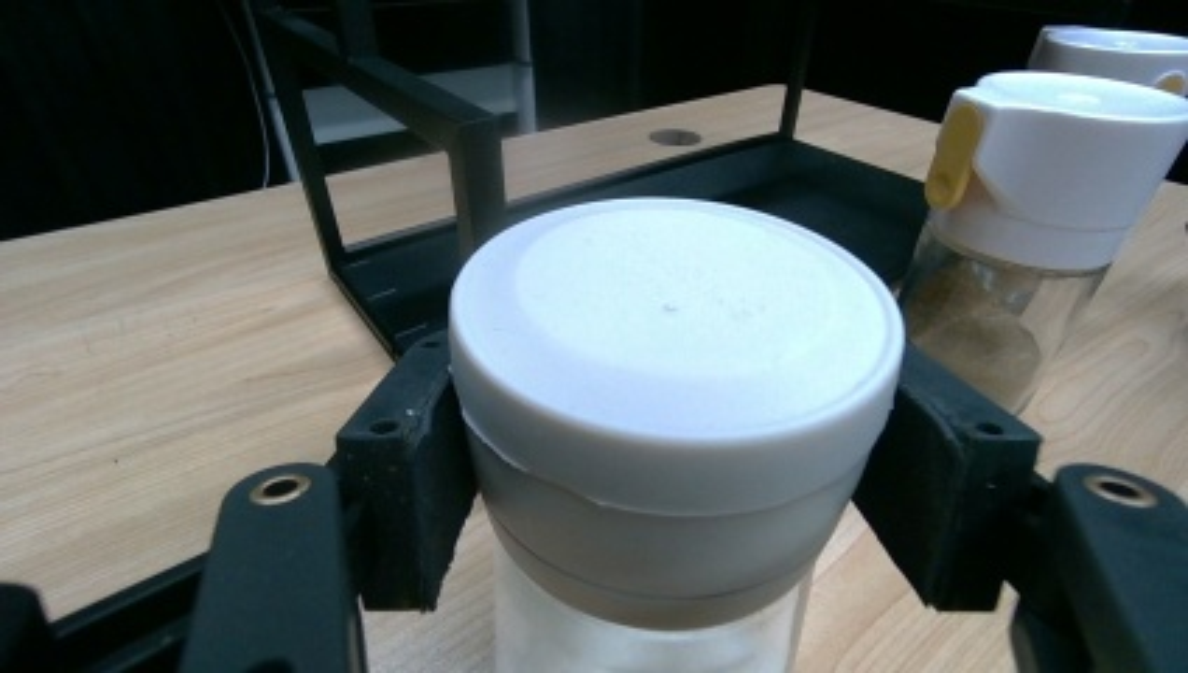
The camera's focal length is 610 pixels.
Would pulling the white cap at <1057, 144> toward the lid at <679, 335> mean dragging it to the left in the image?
yes
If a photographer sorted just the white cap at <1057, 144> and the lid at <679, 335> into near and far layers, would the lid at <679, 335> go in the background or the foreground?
the foreground
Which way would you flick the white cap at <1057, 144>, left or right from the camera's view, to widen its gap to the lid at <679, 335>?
right
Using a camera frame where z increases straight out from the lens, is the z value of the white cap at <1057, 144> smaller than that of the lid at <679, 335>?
no
